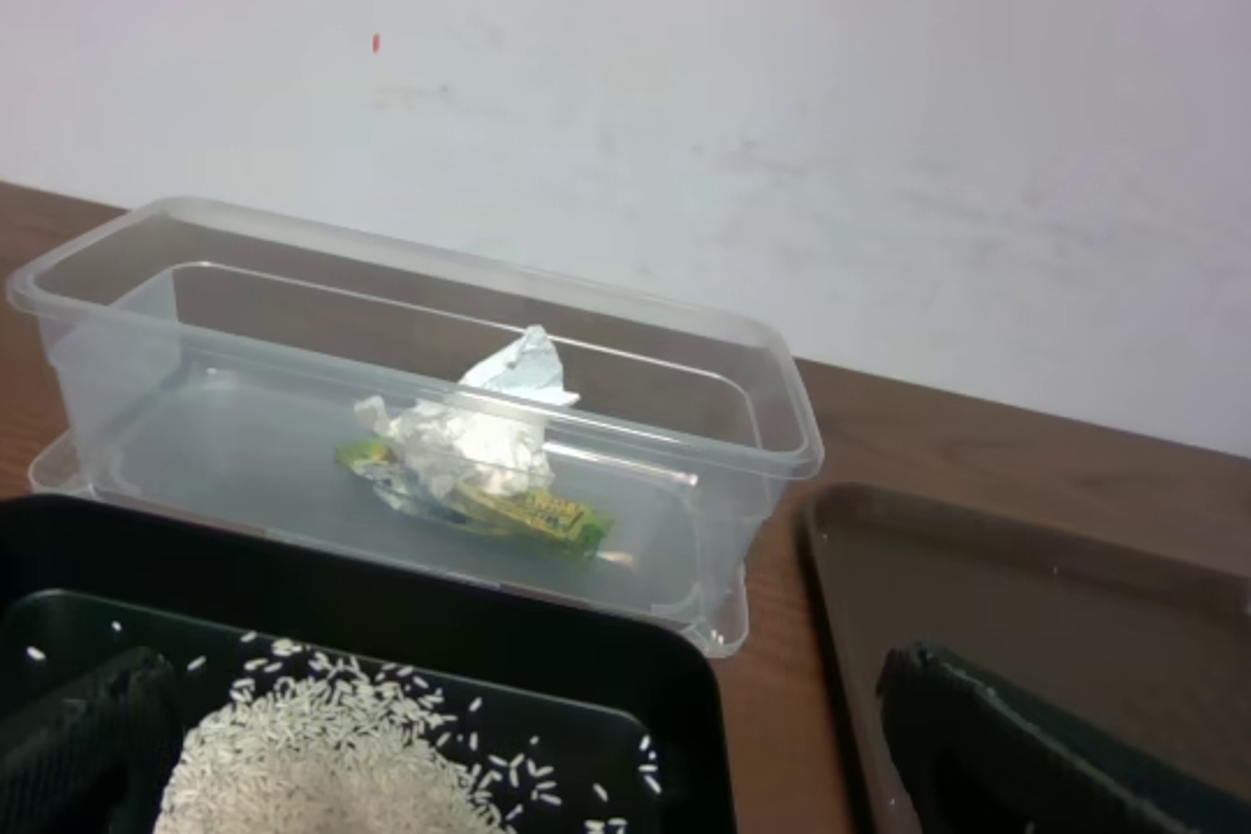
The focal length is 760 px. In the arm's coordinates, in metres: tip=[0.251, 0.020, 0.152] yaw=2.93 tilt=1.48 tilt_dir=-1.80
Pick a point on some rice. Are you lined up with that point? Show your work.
Rice: pixel (339, 765)
Where the gripper would land if it went straight down: below the picture
Error right in the picture ~ -0.030 m
Error up in the picture ~ 0.088 m
Picture right, in the arm's axes = (cos(yaw), sin(yaw)) = (cos(2.93), sin(2.93)) = (-0.978, 0.210)
Picture up, in the arm's axes = (-sin(yaw), cos(yaw)) = (-0.210, -0.978)
Move = error right * picture right + error up * picture up = -0.030 * (-0.978, 0.210) + 0.088 * (-0.210, -0.978) = (0.011, -0.092) m
Goal = tip + move = (0.251, 0.020) + (0.011, -0.092) = (0.262, -0.072) m
Length of the move = sqrt(0.011**2 + (-0.092)**2) = 0.093 m
Lined up (within 0.02 m)? 0.093 >= 0.02, so no
